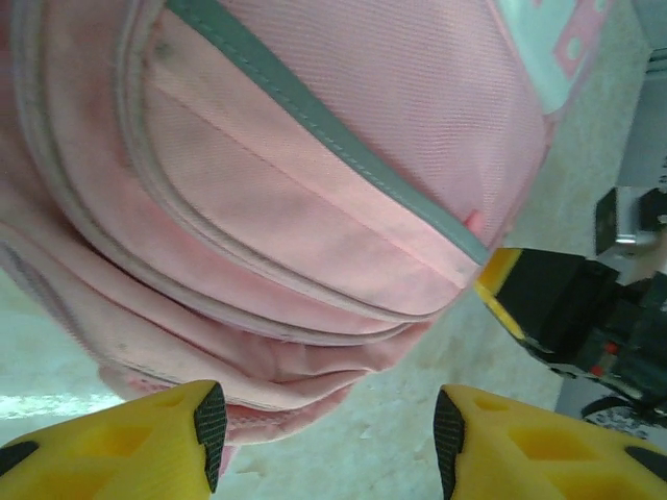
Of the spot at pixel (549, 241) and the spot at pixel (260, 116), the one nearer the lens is the spot at pixel (260, 116).
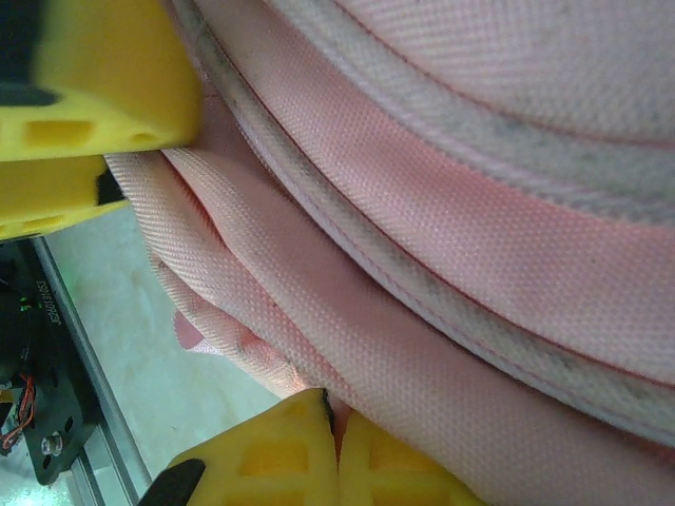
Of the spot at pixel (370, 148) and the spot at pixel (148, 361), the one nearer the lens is the spot at pixel (370, 148).
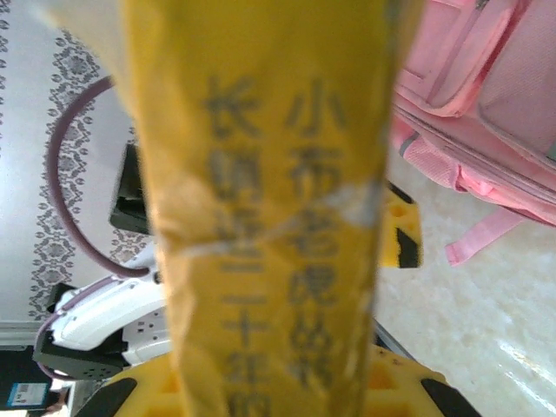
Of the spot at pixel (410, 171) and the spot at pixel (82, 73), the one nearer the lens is the spot at pixel (410, 171).
